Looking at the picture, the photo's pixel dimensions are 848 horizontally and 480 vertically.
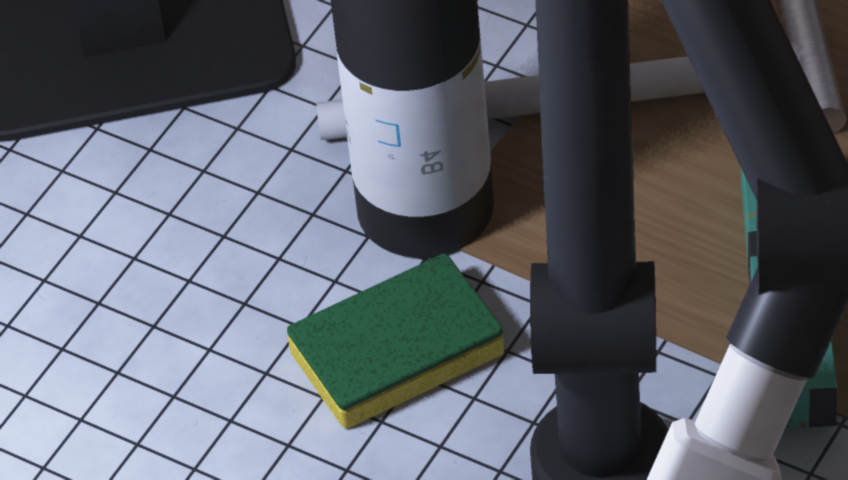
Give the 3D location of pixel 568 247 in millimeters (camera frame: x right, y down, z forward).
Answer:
(80, 4, 2067)

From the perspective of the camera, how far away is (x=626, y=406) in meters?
2.154

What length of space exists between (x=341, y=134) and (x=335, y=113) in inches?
0.59

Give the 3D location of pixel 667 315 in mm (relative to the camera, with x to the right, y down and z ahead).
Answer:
(151, 47, 2313)

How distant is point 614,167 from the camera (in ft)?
6.683

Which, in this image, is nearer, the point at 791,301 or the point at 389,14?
the point at 791,301

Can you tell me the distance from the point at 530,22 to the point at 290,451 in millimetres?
383

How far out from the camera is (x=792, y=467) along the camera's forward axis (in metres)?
2.233

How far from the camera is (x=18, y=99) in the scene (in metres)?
2.460

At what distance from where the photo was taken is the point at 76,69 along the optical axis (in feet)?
8.118

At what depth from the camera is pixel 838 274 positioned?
1.869 meters

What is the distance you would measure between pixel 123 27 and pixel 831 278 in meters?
0.737

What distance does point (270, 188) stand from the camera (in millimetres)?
2407

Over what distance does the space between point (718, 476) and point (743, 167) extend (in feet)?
0.515

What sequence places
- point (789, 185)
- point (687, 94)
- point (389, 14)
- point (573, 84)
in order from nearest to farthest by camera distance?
point (789, 185) < point (573, 84) < point (389, 14) < point (687, 94)

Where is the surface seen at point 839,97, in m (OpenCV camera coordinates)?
(0.266, -0.091, 2.394)

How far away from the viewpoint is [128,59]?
2.477 meters

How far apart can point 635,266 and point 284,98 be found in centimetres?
43.0

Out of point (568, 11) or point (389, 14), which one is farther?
point (389, 14)

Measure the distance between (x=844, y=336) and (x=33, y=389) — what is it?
50.1 centimetres

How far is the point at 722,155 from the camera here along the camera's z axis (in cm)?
239.6

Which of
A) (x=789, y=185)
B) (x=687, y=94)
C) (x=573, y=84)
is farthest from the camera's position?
(x=687, y=94)
